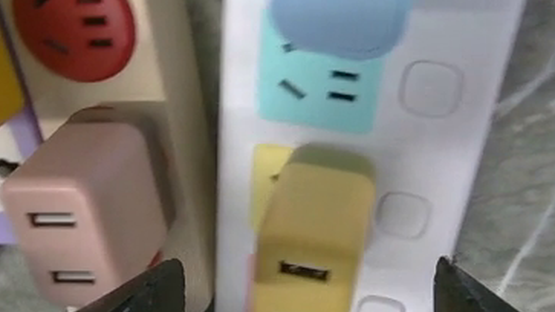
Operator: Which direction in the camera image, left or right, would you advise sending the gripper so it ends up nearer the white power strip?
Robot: Right.
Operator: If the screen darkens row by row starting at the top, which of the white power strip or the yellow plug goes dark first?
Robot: The white power strip.
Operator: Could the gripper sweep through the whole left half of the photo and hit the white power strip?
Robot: No.
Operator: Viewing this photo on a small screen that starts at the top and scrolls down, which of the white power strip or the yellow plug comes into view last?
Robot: The yellow plug.
